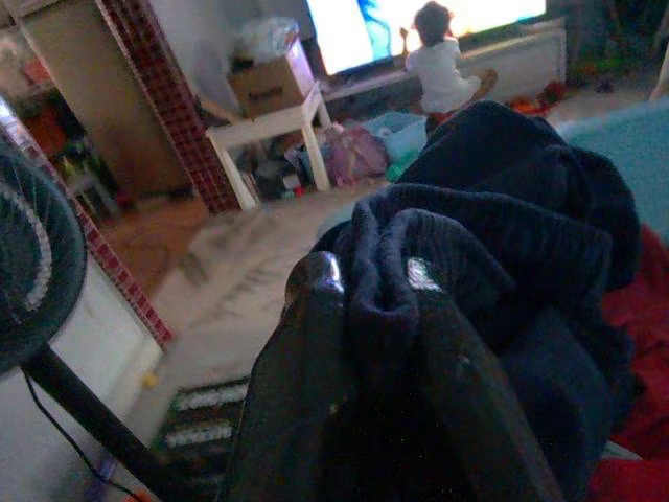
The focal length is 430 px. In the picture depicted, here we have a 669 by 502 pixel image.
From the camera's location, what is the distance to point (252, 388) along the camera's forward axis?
6.3 cm

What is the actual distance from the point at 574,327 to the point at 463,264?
6.3 cm

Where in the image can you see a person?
(438, 63)

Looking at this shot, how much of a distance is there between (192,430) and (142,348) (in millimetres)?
501

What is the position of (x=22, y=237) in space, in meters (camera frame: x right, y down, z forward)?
(-0.348, -0.017, 0.464)

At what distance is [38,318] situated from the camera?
0.455m

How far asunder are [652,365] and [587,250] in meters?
0.115

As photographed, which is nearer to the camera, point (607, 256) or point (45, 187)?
point (607, 256)

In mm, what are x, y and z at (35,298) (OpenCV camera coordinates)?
(-326, 49, 454)

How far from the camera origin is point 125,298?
1.226 m

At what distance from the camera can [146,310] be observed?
50.60 inches

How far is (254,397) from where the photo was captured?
6.0 centimetres

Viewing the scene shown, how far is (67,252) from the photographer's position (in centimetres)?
49.9

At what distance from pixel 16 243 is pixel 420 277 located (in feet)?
1.736

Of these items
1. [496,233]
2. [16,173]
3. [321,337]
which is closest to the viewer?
[321,337]

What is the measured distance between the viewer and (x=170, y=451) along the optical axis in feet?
2.744

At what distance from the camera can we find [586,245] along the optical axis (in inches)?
5.56

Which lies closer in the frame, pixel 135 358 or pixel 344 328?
pixel 344 328
